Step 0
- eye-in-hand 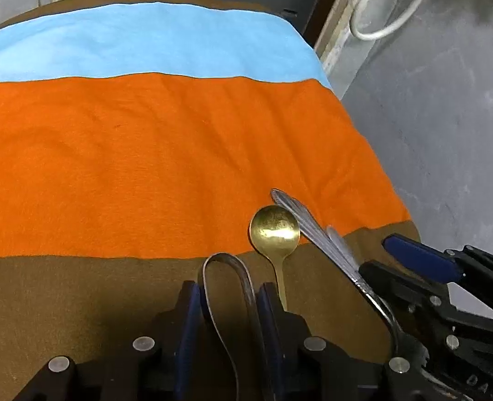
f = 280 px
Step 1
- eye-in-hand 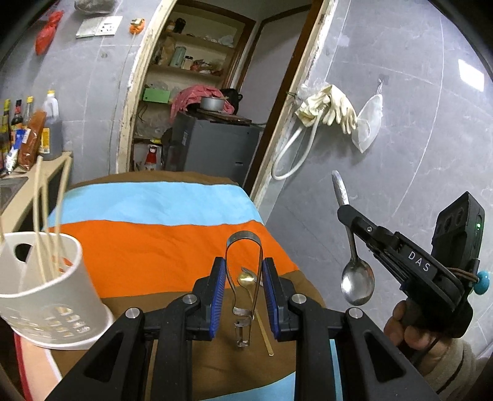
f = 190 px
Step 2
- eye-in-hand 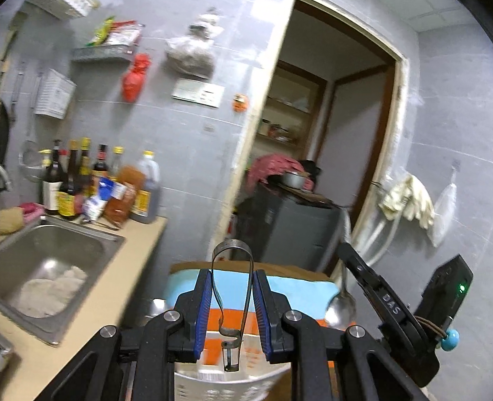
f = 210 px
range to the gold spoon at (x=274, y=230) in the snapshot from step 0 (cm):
14.2
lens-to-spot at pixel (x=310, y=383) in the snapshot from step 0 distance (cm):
6.2
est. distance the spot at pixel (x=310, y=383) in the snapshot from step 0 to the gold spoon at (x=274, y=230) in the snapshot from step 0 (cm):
8.6
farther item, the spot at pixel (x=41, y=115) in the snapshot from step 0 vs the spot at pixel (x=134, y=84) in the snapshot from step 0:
spot at pixel (x=134, y=84) in the snapshot from step 0
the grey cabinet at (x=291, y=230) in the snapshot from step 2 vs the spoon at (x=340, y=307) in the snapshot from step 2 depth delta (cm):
112.1
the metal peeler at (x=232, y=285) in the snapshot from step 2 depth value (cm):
50.1
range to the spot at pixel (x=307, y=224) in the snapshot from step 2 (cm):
133.2
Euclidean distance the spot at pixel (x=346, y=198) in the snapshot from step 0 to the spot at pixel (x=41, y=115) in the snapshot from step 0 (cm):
22.0
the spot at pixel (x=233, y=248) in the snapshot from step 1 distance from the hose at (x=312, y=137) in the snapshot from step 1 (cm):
66.1
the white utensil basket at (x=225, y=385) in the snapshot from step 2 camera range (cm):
16.3
